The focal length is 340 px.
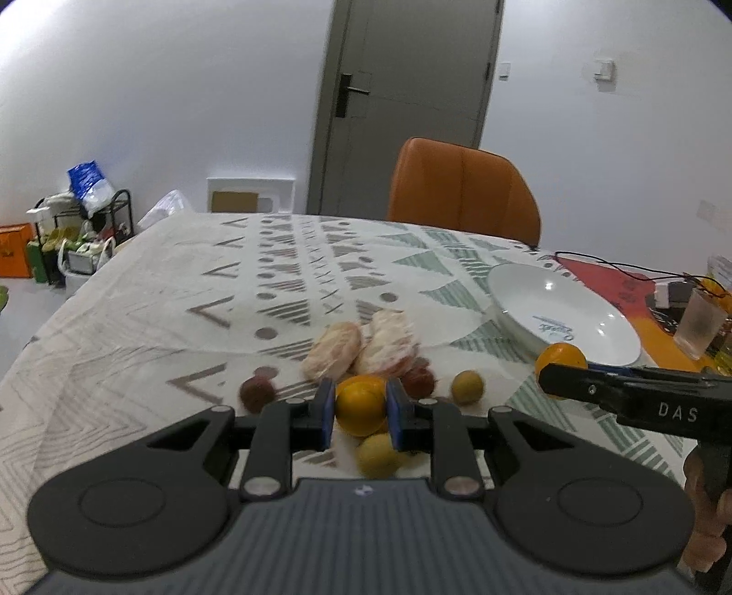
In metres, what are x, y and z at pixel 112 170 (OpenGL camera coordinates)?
(-1.362, 0.736, -1.368)

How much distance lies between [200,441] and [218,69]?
179.3 centimetres

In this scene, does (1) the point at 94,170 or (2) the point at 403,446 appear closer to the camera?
(2) the point at 403,446

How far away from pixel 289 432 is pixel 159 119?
1.87 meters

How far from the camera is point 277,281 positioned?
1.154 ft

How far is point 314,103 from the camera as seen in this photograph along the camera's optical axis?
4.738 ft

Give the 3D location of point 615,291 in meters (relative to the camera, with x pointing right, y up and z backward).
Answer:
(0.498, 0.027, -0.538)

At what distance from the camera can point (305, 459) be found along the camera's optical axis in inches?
7.35

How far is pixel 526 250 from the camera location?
599mm

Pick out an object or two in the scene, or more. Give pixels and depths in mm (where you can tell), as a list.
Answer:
- patterned tablecloth [182,294]: 305 mm
- plate [562,316]: 385 mm
- grey door [403,106]: 1515 mm
- orange chair [463,192]: 867 mm
- clear plastic cup [697,322]

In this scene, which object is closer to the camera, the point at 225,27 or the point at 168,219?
the point at 168,219

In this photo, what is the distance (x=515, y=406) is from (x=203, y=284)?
317 mm

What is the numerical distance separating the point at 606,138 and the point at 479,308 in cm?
101.9

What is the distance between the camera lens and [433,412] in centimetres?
9.7

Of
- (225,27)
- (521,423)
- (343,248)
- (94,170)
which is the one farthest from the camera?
(94,170)

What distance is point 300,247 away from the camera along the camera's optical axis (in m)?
0.44

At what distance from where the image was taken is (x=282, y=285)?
345 millimetres

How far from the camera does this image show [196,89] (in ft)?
4.19
